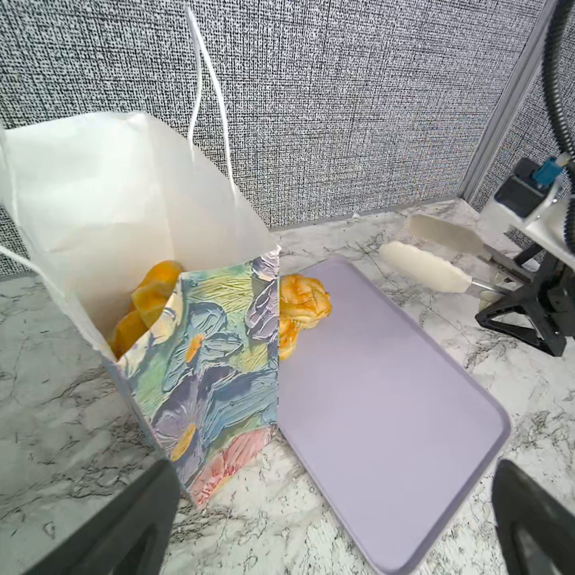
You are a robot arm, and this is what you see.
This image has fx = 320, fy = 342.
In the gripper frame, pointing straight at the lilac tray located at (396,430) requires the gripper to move down.
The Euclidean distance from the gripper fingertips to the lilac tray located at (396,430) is 35cm.
